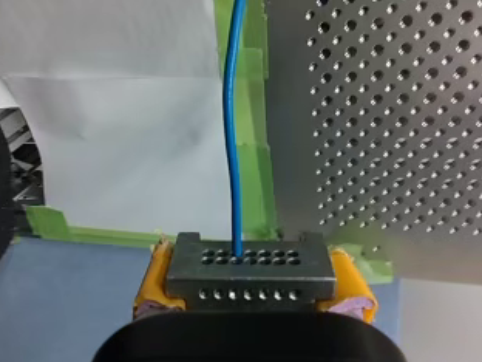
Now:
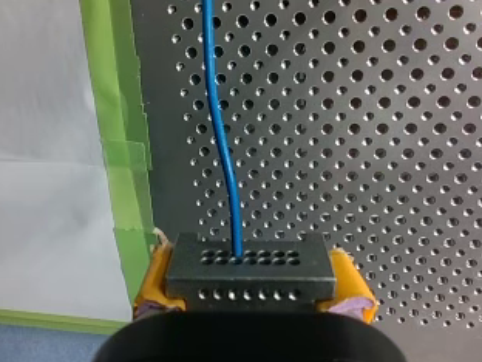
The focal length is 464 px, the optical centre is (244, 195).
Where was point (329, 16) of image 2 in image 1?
out of view
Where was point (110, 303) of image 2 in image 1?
[218, 223]
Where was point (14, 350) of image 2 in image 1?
[125, 271]
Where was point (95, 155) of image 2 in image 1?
[210, 66]
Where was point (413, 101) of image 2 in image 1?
out of view
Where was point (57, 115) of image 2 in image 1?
[174, 25]
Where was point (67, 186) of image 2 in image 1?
[181, 102]
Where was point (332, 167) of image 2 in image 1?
[468, 62]
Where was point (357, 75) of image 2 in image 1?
out of view
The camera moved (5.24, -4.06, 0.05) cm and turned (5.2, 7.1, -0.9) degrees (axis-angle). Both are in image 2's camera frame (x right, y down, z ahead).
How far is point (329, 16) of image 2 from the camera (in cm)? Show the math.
Match in image 1: out of view, so can't triangulate
Estimated depth: about 31.7 cm
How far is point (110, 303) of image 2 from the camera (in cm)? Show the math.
Match in image 1: (218, 223)
Lens distortion: small
Without the rotation = (218, 223) rotated by (-5.2, -7.1, 0.9) degrees = (158, 266)
Shift in x = 158 - 110 = 48 px
Pixels from centre = 158 - 244 = -86 px
Depth = (focal length * move right - pixels from centre * move ahead) / shift = (464 * 5.24 - (-86) * 0.05) / 48 = (2431.36 - (-4.3)) / 48 = 2435.66 / 48 = 50.7 cm
